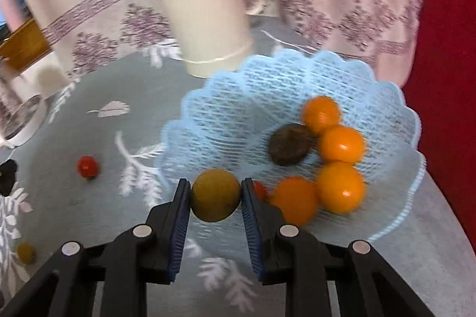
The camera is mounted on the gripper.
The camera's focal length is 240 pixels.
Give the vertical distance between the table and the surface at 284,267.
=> about 4 in
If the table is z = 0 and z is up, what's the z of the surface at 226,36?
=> about 2 in
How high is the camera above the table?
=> about 7 in
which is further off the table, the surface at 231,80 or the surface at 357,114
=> the surface at 231,80
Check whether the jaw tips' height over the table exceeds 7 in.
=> no
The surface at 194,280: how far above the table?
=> about 0 in
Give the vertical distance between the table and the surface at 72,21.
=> about 5 in
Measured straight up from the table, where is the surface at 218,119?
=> about 1 in
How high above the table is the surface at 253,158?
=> about 0 in
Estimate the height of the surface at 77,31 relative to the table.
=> about 4 in
